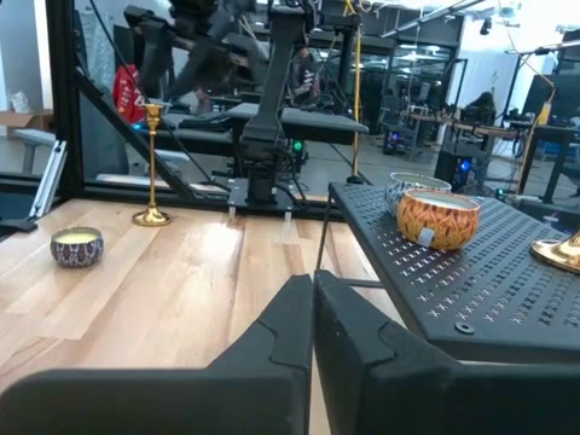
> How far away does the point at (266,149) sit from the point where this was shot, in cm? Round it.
71 cm
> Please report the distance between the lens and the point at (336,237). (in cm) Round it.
70 cm
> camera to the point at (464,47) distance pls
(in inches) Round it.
162 in
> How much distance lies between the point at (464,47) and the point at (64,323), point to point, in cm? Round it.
466 cm
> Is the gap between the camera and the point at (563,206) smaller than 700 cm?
yes
